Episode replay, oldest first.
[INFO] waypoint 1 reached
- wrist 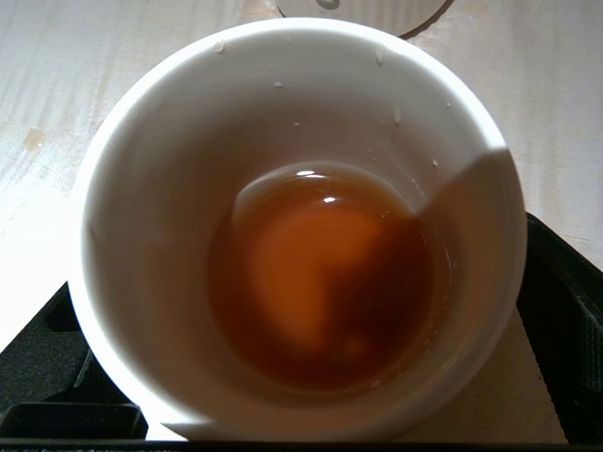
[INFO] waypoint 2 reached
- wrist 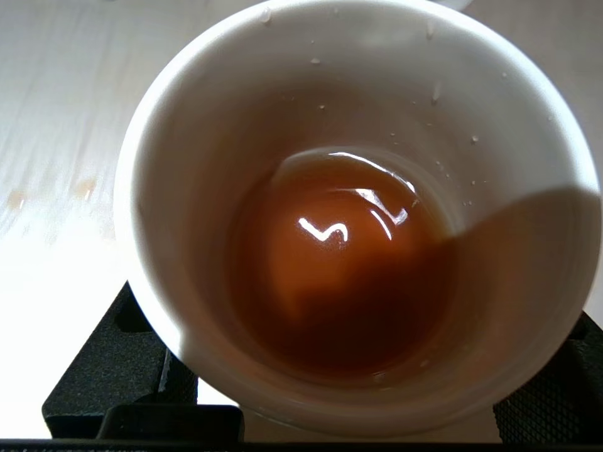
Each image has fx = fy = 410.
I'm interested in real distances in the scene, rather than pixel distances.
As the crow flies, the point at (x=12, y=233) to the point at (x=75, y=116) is 76 mm.
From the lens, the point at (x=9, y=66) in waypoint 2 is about 256 mm away.
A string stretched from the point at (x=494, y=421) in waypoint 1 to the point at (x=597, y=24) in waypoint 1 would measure 180 mm.
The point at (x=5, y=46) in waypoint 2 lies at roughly 263 mm from the camera.
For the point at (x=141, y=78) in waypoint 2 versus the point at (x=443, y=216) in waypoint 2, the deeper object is the point at (x=141, y=78) in waypoint 2.
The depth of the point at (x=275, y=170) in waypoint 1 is 114 mm.
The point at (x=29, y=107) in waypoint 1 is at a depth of 212 mm.
